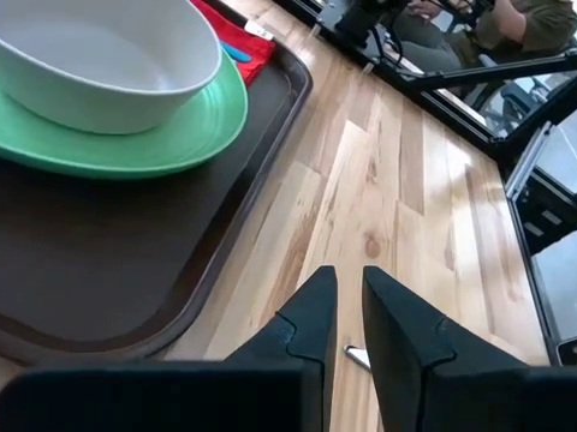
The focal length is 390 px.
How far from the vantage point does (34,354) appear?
0.602 ft

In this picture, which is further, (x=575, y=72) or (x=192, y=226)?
(x=575, y=72)

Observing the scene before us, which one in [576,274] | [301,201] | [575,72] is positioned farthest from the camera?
[576,274]

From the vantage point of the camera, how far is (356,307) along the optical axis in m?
0.326

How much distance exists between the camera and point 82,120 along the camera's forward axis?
266mm

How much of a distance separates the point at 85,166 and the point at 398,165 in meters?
0.392

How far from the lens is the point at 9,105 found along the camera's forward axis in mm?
269

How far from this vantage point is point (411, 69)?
764 mm

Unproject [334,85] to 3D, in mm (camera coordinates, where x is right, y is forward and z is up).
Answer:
(69, 569, 191)

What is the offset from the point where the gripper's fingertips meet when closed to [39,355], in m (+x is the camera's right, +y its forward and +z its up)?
(-0.132, 0.076, -0.044)

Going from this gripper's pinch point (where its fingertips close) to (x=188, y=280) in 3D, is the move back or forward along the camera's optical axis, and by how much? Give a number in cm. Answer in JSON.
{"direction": "forward", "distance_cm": 15.0}

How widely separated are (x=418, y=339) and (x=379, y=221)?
0.361m

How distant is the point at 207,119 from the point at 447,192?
0.360 meters

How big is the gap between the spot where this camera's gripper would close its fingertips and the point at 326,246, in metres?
0.246

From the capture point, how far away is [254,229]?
324mm

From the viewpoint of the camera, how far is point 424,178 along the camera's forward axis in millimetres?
532

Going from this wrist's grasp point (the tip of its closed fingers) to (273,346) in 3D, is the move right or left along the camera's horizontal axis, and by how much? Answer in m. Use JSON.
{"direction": "left", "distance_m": 0.021}

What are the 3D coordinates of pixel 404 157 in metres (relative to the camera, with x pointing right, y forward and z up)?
(0.165, 0.541, 0.082)

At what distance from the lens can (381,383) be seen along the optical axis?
8.4cm

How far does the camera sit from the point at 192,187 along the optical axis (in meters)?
0.314

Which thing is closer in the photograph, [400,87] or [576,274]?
[400,87]

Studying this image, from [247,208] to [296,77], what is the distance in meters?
0.260

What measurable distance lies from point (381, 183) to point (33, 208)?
35.0 centimetres

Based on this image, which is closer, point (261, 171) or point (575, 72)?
point (261, 171)

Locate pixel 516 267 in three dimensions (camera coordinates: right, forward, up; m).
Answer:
(0.312, 0.508, -0.070)

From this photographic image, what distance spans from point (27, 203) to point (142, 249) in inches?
2.78

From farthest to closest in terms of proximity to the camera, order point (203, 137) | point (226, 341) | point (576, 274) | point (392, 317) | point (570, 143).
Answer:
1. point (570, 143)
2. point (576, 274)
3. point (203, 137)
4. point (226, 341)
5. point (392, 317)
